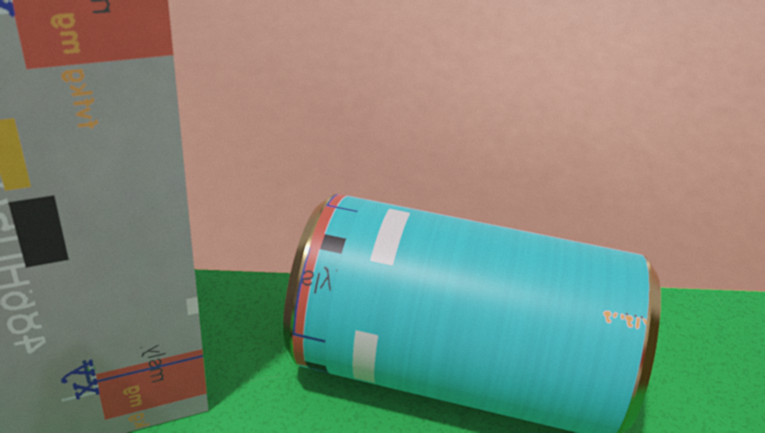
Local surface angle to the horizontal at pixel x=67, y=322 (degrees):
90 deg
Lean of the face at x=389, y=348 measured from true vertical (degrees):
10 deg
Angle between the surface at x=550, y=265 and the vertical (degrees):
82 deg
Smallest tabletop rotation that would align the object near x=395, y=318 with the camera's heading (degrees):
79 deg
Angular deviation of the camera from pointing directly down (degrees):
54 deg
